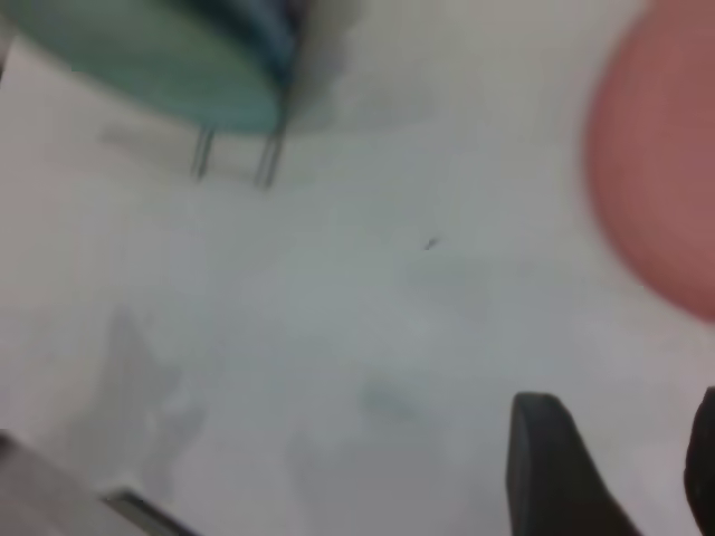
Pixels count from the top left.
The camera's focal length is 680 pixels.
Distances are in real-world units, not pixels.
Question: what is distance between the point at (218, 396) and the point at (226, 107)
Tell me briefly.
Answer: Around 8.5 inches, point to point.

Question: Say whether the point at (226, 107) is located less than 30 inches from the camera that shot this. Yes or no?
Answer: yes

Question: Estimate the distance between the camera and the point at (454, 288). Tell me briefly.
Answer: The depth is 16.1 inches.

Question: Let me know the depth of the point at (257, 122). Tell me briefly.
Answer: 20.0 inches, roughly.

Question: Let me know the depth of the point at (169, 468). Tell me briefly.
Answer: Looks like 21.2 inches.

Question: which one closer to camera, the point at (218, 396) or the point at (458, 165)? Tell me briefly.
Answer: Should be the point at (458, 165).

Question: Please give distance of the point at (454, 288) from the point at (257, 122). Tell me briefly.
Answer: Just about 8.1 inches.

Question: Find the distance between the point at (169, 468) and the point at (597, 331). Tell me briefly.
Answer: Roughly 13.8 inches.

